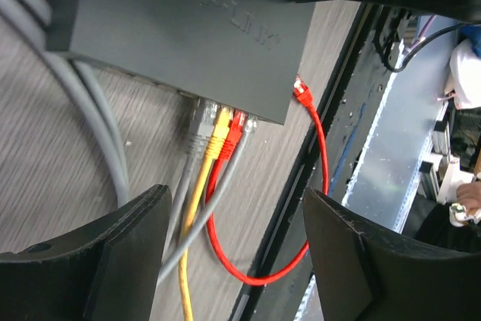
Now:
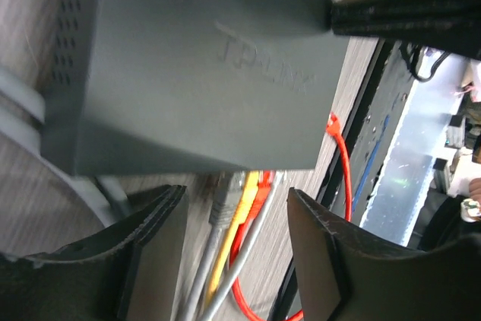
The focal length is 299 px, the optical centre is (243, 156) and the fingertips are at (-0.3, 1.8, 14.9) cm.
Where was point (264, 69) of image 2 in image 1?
[230, 15]
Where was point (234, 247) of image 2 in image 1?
[209, 186]
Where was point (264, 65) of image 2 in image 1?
[230, 11]
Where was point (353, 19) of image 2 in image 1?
out of view
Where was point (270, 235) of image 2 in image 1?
[246, 191]
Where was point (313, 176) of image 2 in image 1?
[289, 143]
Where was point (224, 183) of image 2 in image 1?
[198, 116]
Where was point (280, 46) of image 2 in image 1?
[244, 0]
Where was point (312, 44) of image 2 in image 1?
[276, 8]
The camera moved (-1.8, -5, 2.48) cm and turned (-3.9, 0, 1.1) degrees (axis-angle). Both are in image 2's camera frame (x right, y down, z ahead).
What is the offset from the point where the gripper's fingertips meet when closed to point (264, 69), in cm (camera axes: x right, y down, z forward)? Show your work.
Match in image 1: (230, 15)
Lens distortion: small
With the camera's turn undone = (230, 15) rotated by (3.9, 0, -1.1) degrees = (227, -10)
Disparity in y = -10 − 69 = -79 px
Pixels from centre = -10 − 156 = -166 px
Depth = (focal length × move down − pixels from centre × move ahead) / disparity = (299 × (-5) − (-166) × 2.48) / (-79) = (-1495 − (-411.68)) / (-79) = -1083.32 / (-79) = 13.7 cm
Right of the camera = (x − centre x) × depth / focal length = (264 − 243) × 13.7 / 299 = 1.0 cm
Down from the camera = (y − centre y) × depth / focal length = (69 − 156) × 13.7 / 299 = -4.0 cm
From the fingertips = (right, down, depth) − fingertips = (1.0, -4.0, 13.7) − (-0.3, 1.8, 14.9) = (1.3, -5.8, -1.2) cm
Would the fingertips close on that exact spot? no
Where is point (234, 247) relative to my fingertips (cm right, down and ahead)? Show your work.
Match in image 1: (209, 186)
Lens distortion: small
With the camera's turn undone = (209, 186) rotated by (3.9, 0, -1.1) degrees = (210, 166)
Disparity in y = 166 − 247 = -81 px
Pixels from centre = 166 − 156 = 10 px
Depth = (focal length × move down − pixels from centre × move ahead) / disparity = (299 × (-5) − 10 × 2.48) / (-81) = (-1495 − 24.8) / (-81) = -1519.8 / (-81) = 18.8 cm
Right of the camera = (x − centre x) × depth / focal length = (234 − 243) × 18.8 / 299 = -0.6 cm
Down from the camera = (y − centre y) × depth / focal length = (247 − 156) × 18.8 / 299 = 5.7 cm
From the fingertips = (right, down, depth) − fingertips = (-0.6, 5.7, 18.8) − (-0.3, 1.8, 14.9) = (-0.3, 3.9, 3.9) cm
Would the fingertips close on that exact spot? no
